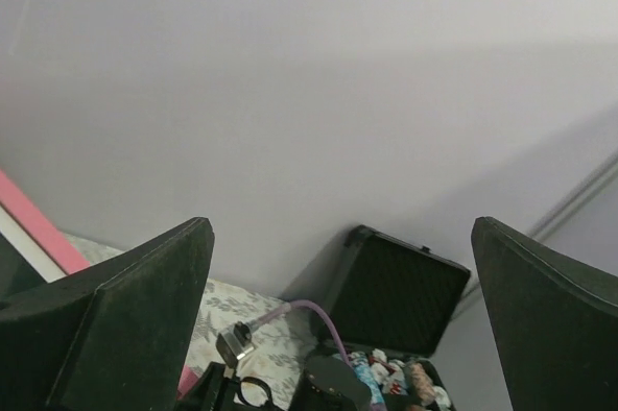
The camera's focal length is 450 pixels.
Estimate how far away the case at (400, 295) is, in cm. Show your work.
Real size: about 20.7 cm
Opposite edges: (381, 348), (418, 247)
Size in pixels = sqrt((418 - 381)^2 + (348 - 247)^2) = 108 px
Depth = focal length * real size / size in pixels = 450 * 20.7 / 108 = 86.2 cm
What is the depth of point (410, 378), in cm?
85.4
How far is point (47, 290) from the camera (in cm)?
8.3
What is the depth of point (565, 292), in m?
0.086
